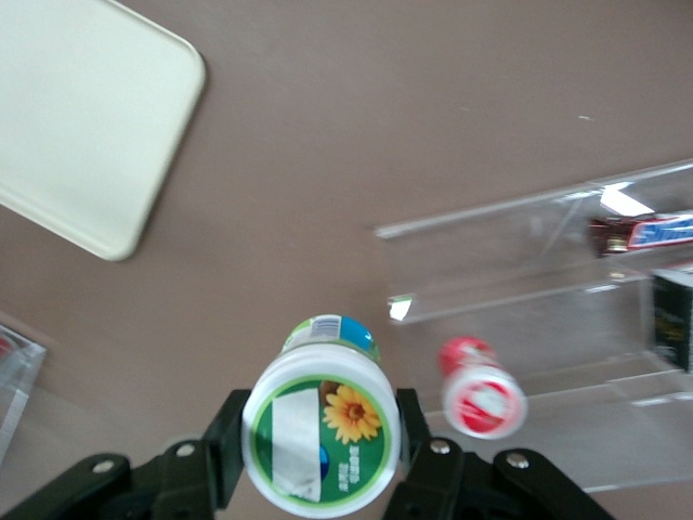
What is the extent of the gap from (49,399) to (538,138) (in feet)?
2.241

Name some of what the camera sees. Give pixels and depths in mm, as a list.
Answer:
- green gum [321,430]: 136 mm

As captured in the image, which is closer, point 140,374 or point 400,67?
point 400,67

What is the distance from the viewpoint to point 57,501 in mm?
87

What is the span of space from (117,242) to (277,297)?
20.4 cm

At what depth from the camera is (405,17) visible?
0.428m

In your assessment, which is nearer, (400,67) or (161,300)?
(400,67)

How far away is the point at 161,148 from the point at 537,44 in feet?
1.375

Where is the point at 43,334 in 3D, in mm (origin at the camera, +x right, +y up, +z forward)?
(-394, -94, 530)

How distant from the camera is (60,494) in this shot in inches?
3.51

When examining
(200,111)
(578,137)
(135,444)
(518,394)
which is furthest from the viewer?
(135,444)

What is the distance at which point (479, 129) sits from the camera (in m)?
0.441

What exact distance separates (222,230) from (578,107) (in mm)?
409

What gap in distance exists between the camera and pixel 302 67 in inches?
17.51

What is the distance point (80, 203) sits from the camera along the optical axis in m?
0.492

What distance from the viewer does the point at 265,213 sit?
0.477 m

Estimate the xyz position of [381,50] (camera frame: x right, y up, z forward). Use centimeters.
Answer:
(3.2, 22.0, 43.5)

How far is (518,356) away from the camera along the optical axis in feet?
1.522
